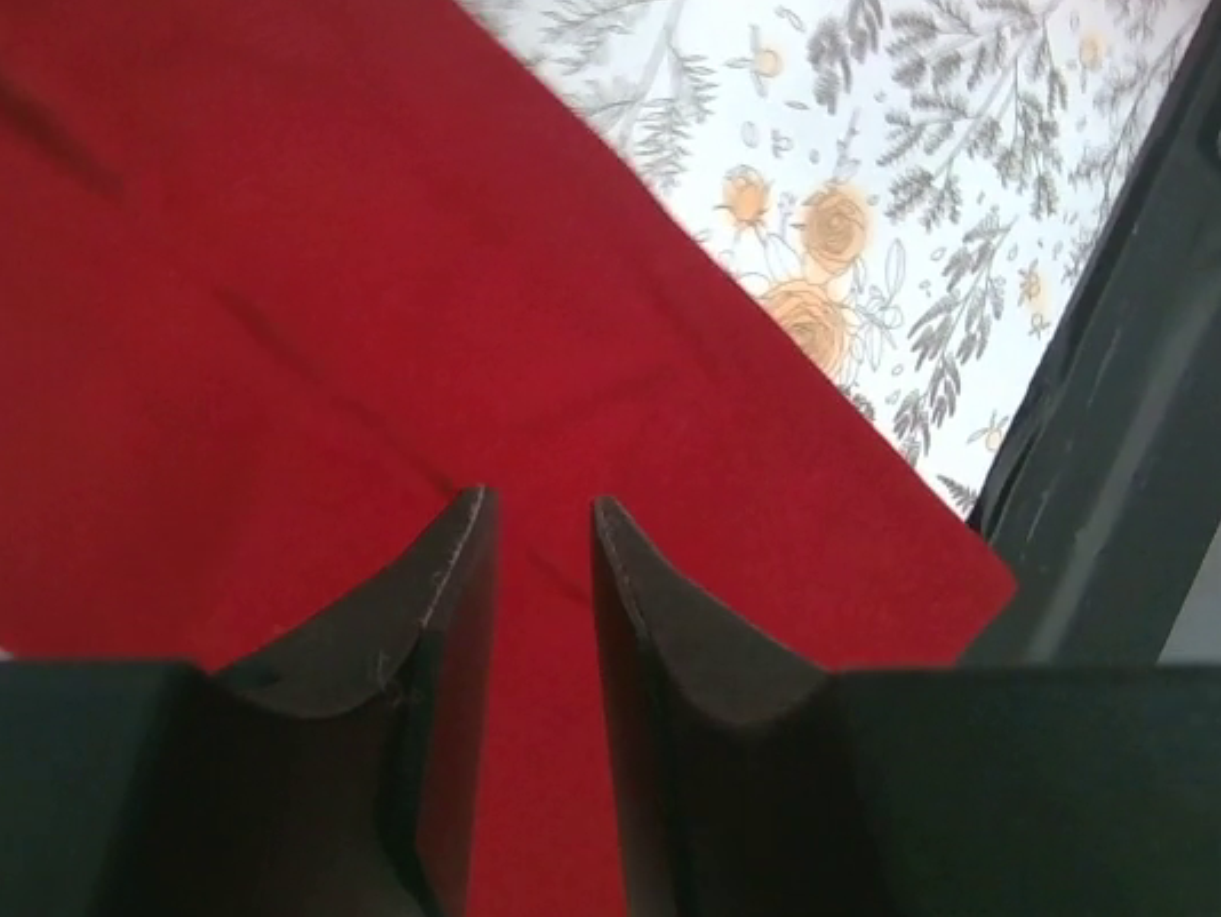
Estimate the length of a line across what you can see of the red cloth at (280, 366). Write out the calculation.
Real span ≈ 22.8 cm
Edges: (8, 646), (546, 94)
Span in pixels = sqrt((546 - 8)^2 + (646 - 94)^2) = 771 px
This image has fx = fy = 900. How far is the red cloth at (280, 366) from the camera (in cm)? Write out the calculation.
Depth = focal length * real span / span in pixels = 900 * 22.8 / 771 = 26.6 cm
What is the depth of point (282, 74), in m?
0.25
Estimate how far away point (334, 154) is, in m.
0.26
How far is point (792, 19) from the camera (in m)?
0.31
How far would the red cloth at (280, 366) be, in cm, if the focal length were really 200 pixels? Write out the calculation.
Depth = focal length * real span / span in pixels = 200 * 22.8 / 771 = 5.9 cm
